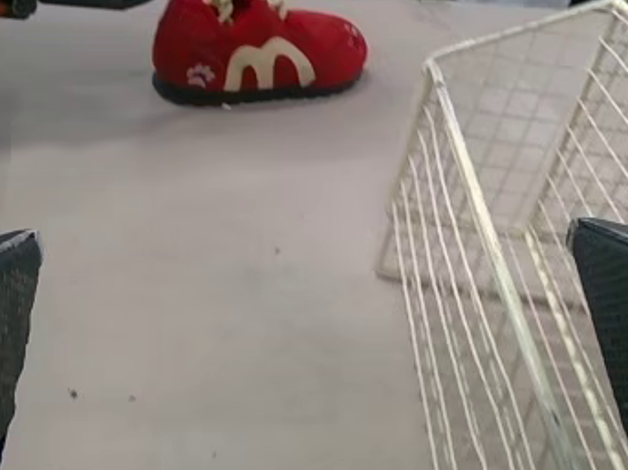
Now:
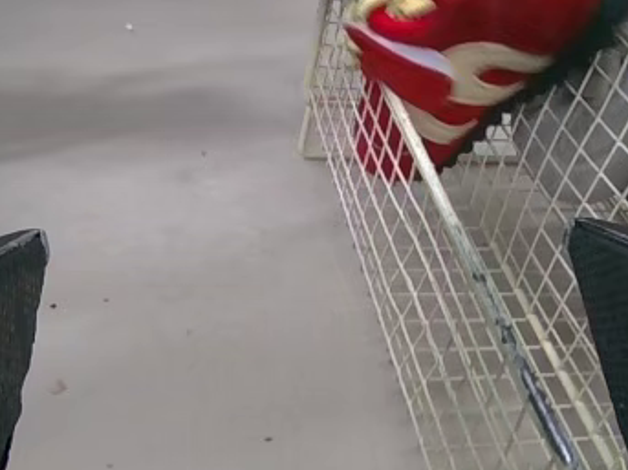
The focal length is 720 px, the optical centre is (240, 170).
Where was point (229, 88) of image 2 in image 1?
[316, 187]
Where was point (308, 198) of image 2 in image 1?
[381, 320]
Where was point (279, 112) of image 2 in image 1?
[365, 219]
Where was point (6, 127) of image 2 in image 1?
[75, 194]
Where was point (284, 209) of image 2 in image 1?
[351, 328]
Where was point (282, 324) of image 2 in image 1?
[323, 466]
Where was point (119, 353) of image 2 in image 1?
[129, 465]
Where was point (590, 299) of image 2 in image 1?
on the gripper
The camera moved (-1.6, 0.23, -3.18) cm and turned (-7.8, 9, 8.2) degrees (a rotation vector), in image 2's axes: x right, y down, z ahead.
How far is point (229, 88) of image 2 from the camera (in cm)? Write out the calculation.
Match in image 1: (316, 187)
Lens distortion: small
Without the rotation = (316, 187) rotated by (7.8, -9, -8.2) degrees = (198, 86)
Shift in x = 198 - 229 = -31 px
Pixels from centre = 198 - 240 = -42 px
Depth = (focal length * move right - pixels from centre * move ahead) / shift = (720 * (-1.6) - (-42) * (-3.18)) / (-31) = (-1152 - 133.56) / (-31) = -1285.56 / (-31) = 41.5 cm
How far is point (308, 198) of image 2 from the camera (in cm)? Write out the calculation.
Match in image 1: (381, 320)
Lens distortion: small
Without the rotation = (381, 320) rotated by (7.8, -9, -8.2) degrees = (277, 205)
Shift in x = 277 - 308 = -31 px
Pixels from centre = 277 - 240 = 37 px
Depth = (focal length * move right - pixels from centre * move ahead) / shift = (720 * (-1.6) - 37 * (-3.18)) / (-31) = (-1152 - (-117.66)) / (-31) = -1034.34 / (-31) = 33.4 cm
